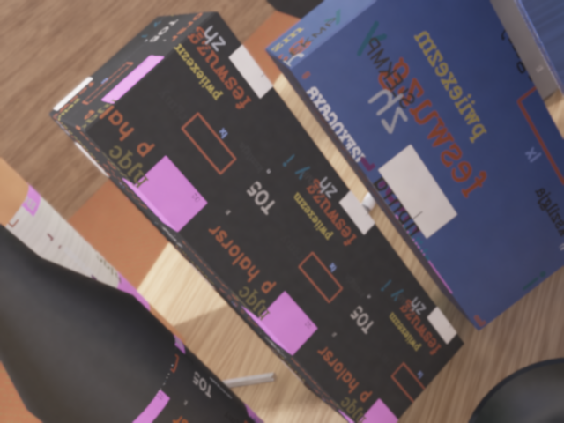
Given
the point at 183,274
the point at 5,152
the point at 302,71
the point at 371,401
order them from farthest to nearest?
1. the point at 5,152
2. the point at 183,274
3. the point at 371,401
4. the point at 302,71

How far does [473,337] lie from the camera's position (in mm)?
373

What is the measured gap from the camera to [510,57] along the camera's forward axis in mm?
319

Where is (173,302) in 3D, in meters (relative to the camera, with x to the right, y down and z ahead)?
(-0.085, 0.071, 0.584)

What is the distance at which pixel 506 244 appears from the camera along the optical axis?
35.7 centimetres

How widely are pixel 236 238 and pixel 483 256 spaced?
12.7 cm

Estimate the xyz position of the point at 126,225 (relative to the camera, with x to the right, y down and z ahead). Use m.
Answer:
(-0.711, 0.062, 3.407)

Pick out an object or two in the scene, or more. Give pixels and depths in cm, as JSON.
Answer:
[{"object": "box", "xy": [260, 214], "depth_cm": 30.5}]

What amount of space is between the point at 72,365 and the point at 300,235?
0.105m

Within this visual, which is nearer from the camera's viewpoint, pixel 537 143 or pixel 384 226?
pixel 537 143

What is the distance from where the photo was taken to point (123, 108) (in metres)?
0.270

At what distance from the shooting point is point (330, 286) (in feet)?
1.076

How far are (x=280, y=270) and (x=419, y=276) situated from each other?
0.142m

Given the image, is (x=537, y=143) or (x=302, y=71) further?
(x=537, y=143)

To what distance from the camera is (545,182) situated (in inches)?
13.74

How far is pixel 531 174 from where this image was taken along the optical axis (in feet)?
1.133

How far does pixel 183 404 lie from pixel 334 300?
0.263 ft

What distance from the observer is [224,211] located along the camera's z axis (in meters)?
0.297
